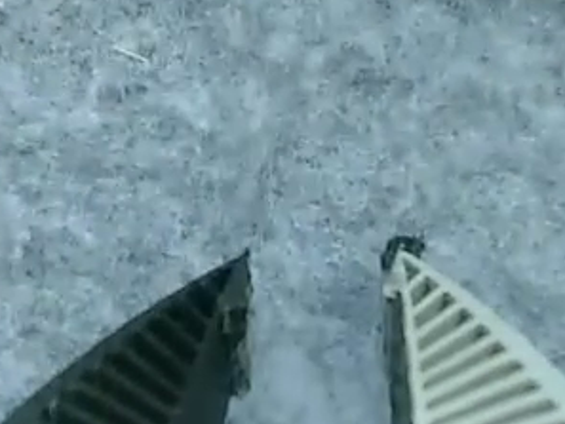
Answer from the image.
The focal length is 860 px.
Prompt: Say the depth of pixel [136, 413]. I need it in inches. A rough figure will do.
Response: It's roughly 4 in from the lens.

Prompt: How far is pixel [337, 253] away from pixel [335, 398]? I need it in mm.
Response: Around 22 mm, point to point.

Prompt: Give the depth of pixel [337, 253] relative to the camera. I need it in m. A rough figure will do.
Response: 0.13 m or so.

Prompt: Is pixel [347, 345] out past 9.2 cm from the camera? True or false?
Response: true

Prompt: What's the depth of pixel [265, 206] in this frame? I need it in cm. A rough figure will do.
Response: The depth is 13 cm.

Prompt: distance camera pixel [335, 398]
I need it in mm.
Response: It's 133 mm away.

